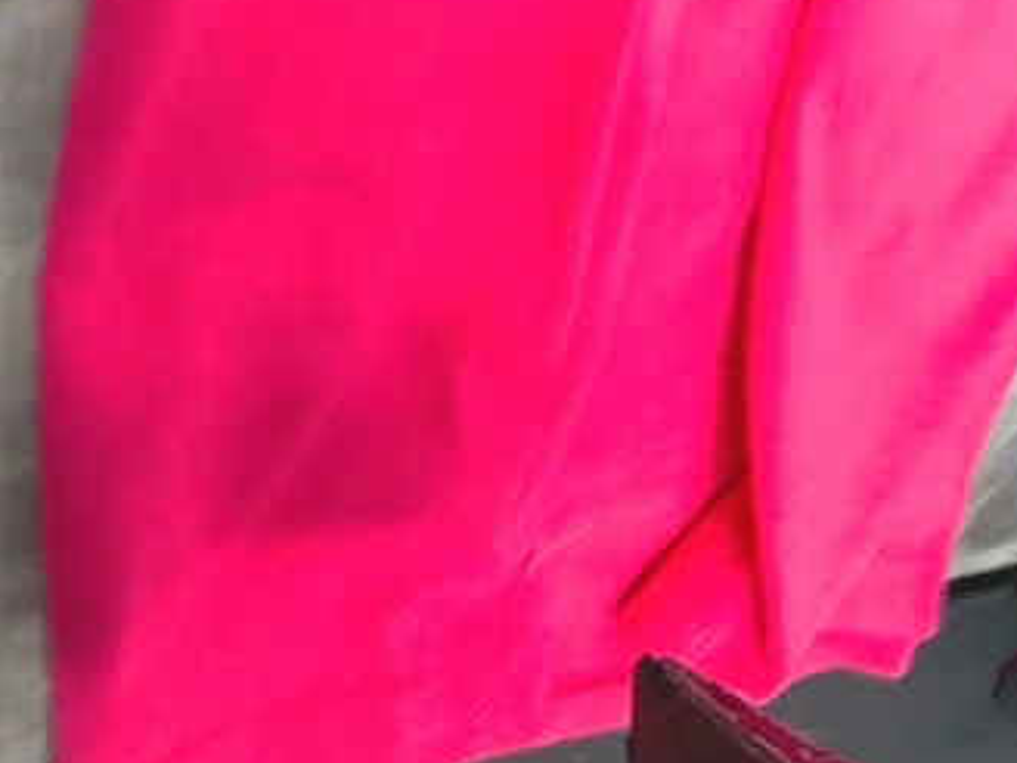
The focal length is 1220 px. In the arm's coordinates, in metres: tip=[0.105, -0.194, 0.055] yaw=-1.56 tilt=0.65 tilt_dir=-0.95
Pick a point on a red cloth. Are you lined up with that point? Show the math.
Red cloth: at (587, 175)
Spot straight below the gripper: (165, 544)
Gap right in the image ≈ 0.071 m
Gap up in the image ≈ 0.045 m
Image right, in the arm's axes = (cos(yaw), sin(yaw)) = (cos(-1.56), sin(-1.56)) = (0.011, -1.000)
Image up, in the arm's axes = (-sin(yaw), cos(yaw)) = (1.000, 0.011)
Move = gap right × image right + gap up × image up = 0.071 × (0.011, -1.000) + 0.045 × (1.000, 0.011) = (0.046, -0.071) m
Target = tip + move = (0.105, -0.194) + (0.046, -0.071) = (0.151, -0.265) m
Length of the move = √(0.046² + (-0.071)²) = 0.085 m
Lined up (within 0.02 m)? 0.085 ≥ 0.02, so no
